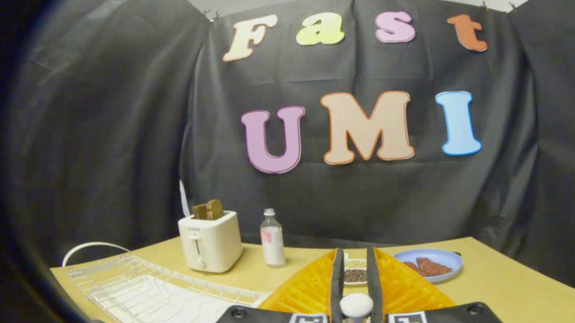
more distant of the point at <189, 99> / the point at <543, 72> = The point at <189, 99>.
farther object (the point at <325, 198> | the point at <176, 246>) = The point at <325, 198>.
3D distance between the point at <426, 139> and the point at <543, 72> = 714mm.
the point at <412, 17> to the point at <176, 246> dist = 1595mm.
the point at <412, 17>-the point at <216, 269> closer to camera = The point at <216, 269>.
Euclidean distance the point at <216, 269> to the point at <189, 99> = 952mm.
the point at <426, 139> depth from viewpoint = 816mm.
